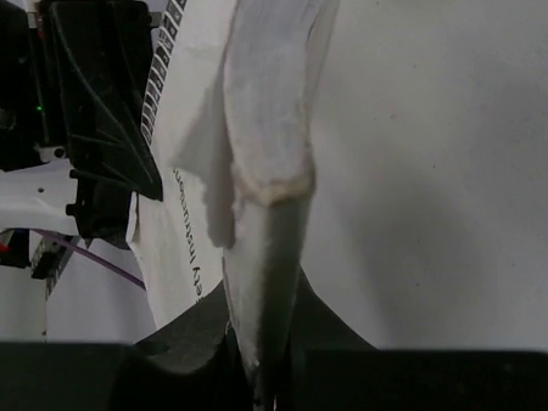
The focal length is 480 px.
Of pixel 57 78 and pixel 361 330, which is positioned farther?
pixel 361 330

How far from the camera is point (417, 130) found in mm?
377

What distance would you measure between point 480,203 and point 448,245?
36 millimetres

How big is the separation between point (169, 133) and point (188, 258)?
62 mm

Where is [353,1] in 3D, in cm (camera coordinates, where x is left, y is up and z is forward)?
(-8.0, 20.5, 47.6)

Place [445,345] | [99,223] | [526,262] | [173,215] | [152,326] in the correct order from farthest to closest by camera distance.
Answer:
[152,326] > [99,223] > [445,345] > [526,262] > [173,215]

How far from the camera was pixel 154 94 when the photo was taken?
0.237 m

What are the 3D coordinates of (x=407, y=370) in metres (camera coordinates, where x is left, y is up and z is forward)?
(-0.009, -0.011, 0.032)

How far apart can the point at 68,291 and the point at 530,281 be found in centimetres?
93.5

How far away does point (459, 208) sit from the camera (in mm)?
332

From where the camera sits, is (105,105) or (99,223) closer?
(105,105)

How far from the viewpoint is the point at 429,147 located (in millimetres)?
365

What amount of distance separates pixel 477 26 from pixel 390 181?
0.135 metres

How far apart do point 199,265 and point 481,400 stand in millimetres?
193

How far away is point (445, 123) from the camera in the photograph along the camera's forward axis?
358 mm

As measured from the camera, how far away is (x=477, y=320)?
11.97 inches

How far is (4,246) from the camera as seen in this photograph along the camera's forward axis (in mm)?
1147

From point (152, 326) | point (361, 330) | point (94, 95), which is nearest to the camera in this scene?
point (94, 95)

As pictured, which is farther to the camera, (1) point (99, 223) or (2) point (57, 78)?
(1) point (99, 223)

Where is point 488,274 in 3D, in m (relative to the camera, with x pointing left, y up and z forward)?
(-0.140, -0.045, 0.305)

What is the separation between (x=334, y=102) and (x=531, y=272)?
250mm

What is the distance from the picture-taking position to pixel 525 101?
1.019ft

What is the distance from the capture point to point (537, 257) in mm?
284
